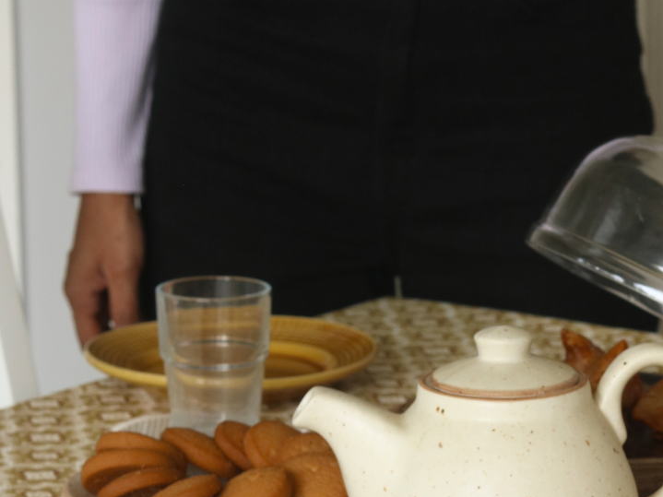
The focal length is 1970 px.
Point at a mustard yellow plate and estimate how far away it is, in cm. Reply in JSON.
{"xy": [285, 360], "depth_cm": 167.4}
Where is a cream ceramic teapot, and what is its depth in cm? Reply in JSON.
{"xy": [515, 473], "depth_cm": 109.3}
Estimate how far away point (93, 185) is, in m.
1.964
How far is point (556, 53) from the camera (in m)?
1.898
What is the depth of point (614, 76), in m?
1.938
